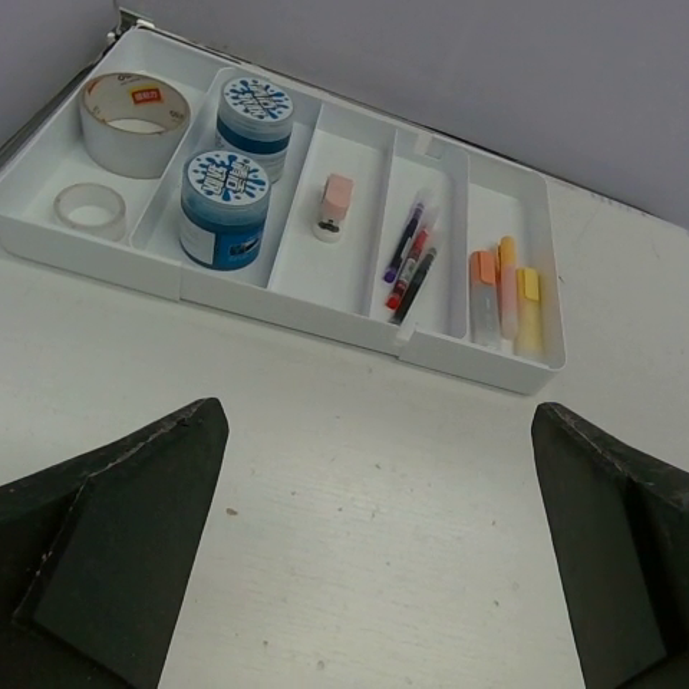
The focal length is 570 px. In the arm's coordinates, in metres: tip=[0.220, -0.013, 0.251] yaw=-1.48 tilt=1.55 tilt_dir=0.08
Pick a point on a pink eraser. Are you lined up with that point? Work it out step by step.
Pink eraser: at (332, 201)
Spot straight below the gripper: (245, 612)
Gap right in the image ≈ 0.012 m
Gap up in the image ≈ 0.314 m
Image right, in the arm's axes = (cos(yaw), sin(yaw)) = (cos(-1.48), sin(-1.48)) = (0.091, -0.996)
Image up, in the arm's axes = (-sin(yaw), cos(yaw)) = (0.996, 0.091)
Move = gap right × image right + gap up × image up = 0.012 × (0.091, -0.996) + 0.314 × (0.996, 0.091) = (0.314, 0.017) m
Goal = tip + move = (0.220, -0.013) + (0.314, 0.017) = (0.534, 0.004) m
Distance to move = √(0.314² + 0.017²) = 0.314 m
Lined up (within 0.02 m)? 0.314 ≥ 0.02, so no
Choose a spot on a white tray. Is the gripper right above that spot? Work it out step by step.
White tray: at (316, 264)
Spot straight below the gripper: (245, 612)
Gap right in the image ≈ 0.011 m
Gap up in the image ≈ 0.276 m
Image right, in the arm's axes = (cos(yaw), sin(yaw)) = (cos(-1.48), sin(-1.48)) = (0.091, -0.996)
Image up, in the arm's axes = (-sin(yaw), cos(yaw)) = (0.996, 0.091)
Move = gap right × image right + gap up × image up = 0.011 × (0.091, -0.996) + 0.276 × (0.996, 0.091) = (0.276, 0.014) m
Goal = tip + move = (0.220, -0.013) + (0.276, 0.014) = (0.496, 0.001) m
Distance to move = √(0.276² + 0.014²) = 0.276 m
Lined up (within 0.02 m)? 0.276 ≥ 0.02, so no
